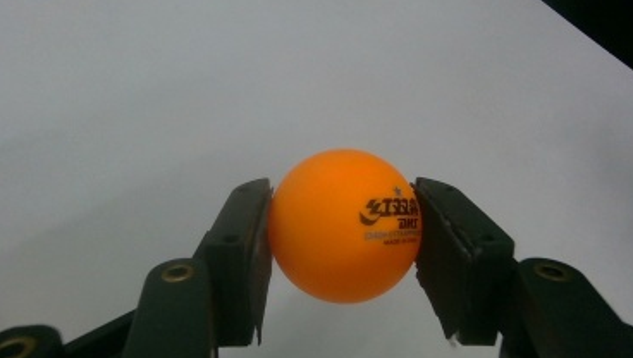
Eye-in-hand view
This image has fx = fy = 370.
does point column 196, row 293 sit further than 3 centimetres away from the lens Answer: yes
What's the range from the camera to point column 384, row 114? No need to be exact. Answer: The depth is 27 centimetres.
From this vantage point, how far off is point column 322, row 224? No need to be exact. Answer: That's 7 centimetres.
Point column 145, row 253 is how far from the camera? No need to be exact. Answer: 17 centimetres, roughly.
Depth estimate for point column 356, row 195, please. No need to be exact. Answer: Looks like 7 centimetres.
